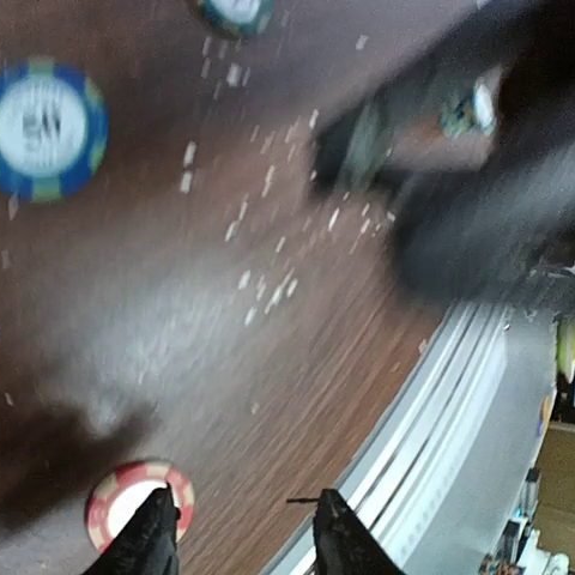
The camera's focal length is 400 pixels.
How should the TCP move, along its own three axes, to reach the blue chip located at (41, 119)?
left: 5.7 cm; up: 9.3 cm; forward: 4.3 cm

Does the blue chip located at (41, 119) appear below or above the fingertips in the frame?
above

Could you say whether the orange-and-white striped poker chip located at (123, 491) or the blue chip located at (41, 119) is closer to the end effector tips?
the orange-and-white striped poker chip

